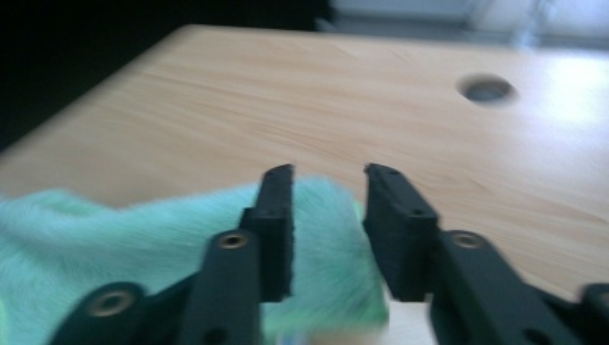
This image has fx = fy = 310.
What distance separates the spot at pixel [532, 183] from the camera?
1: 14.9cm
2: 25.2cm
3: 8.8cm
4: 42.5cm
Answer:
2: 25.2cm
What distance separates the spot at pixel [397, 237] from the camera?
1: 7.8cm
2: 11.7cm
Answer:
1: 7.8cm
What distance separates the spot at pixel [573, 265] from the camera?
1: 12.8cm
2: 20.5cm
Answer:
2: 20.5cm
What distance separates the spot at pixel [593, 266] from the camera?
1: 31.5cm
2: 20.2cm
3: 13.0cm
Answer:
2: 20.2cm
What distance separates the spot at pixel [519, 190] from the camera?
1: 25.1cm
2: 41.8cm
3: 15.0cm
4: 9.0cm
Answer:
1: 25.1cm
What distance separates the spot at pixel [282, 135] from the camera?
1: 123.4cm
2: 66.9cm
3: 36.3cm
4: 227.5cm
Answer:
3: 36.3cm
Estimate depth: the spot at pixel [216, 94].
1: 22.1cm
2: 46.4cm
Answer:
2: 46.4cm
